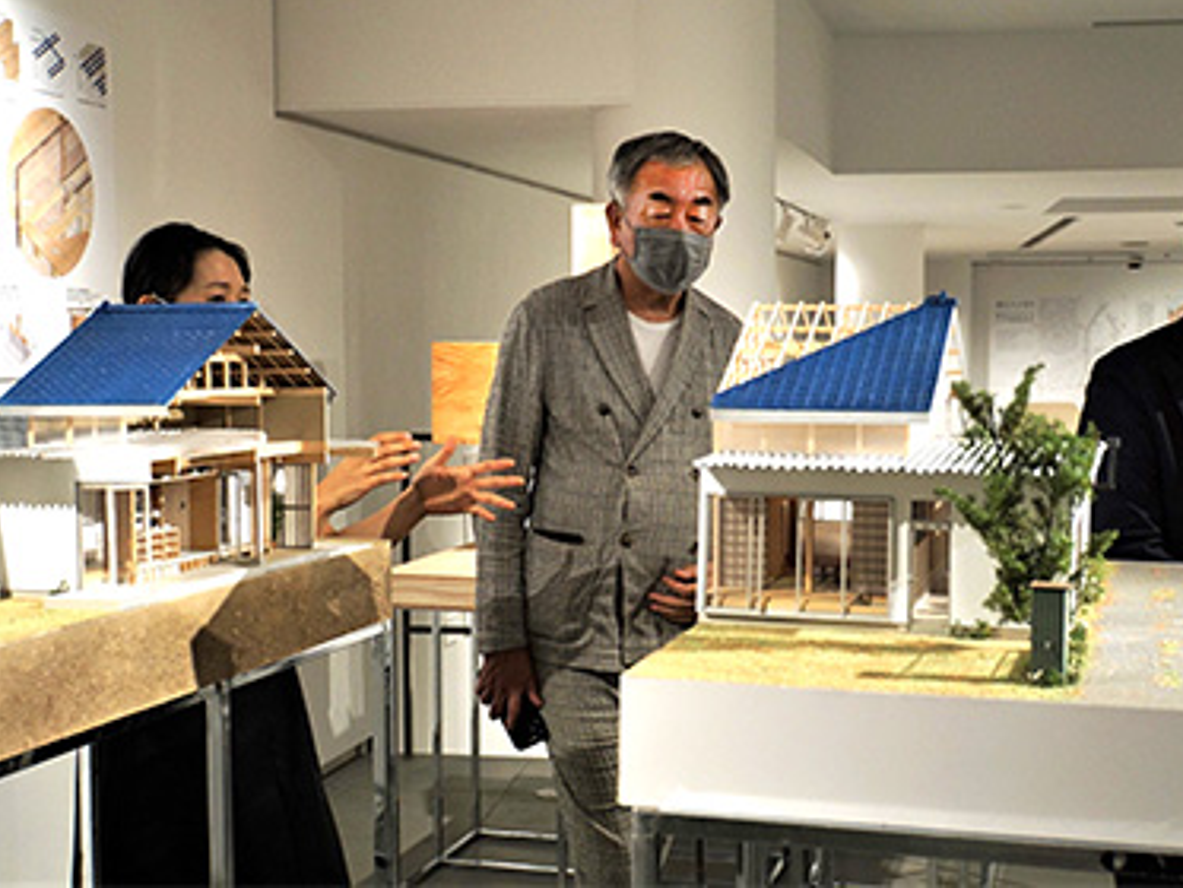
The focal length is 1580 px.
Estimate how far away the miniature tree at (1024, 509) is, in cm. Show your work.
Edge pixels: (1029, 365), (1027, 621)
Real size ~ 37.7 cm
Size in the image = sqrt((1029 - 1027)**2 + (621 - 365)**2) = 256 px
Distance from the camera = focal length * real size / size in the image = 1580 * 37.7 / 256 = 232.7 cm
